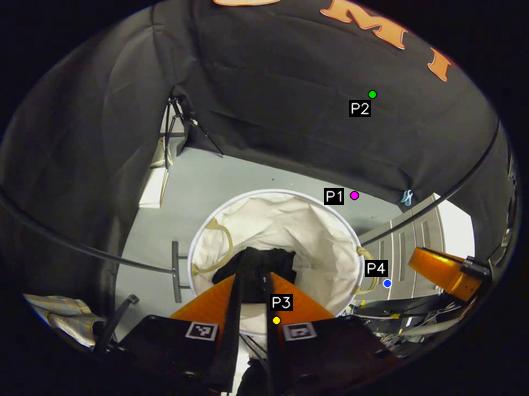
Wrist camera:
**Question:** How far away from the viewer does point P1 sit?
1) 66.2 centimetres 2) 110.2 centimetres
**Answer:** 2

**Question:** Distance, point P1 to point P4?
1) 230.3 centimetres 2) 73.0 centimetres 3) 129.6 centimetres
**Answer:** 2

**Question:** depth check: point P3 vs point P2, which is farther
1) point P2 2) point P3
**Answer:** 1

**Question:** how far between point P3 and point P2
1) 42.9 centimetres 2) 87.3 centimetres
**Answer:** 2

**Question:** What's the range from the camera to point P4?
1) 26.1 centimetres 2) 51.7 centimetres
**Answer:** 2

